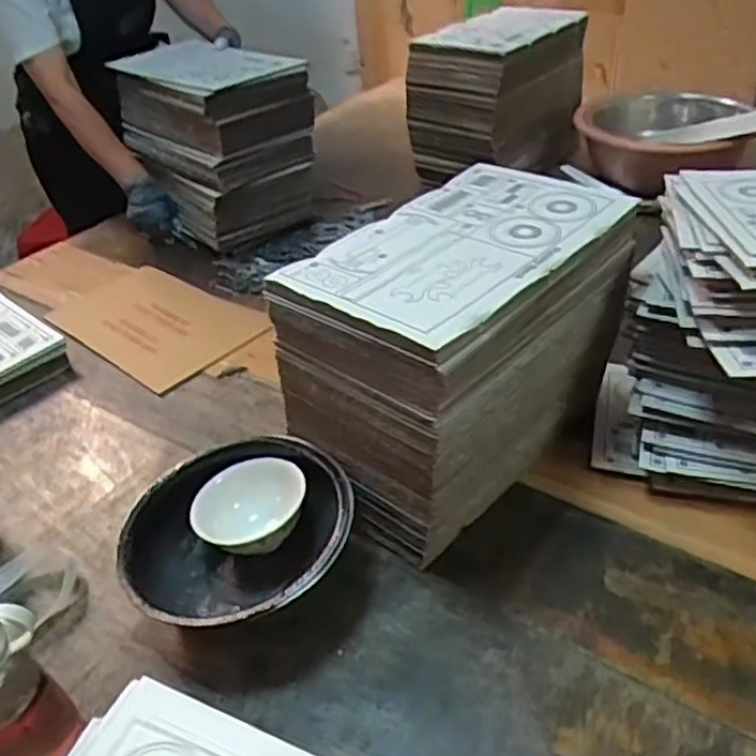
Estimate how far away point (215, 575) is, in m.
0.755
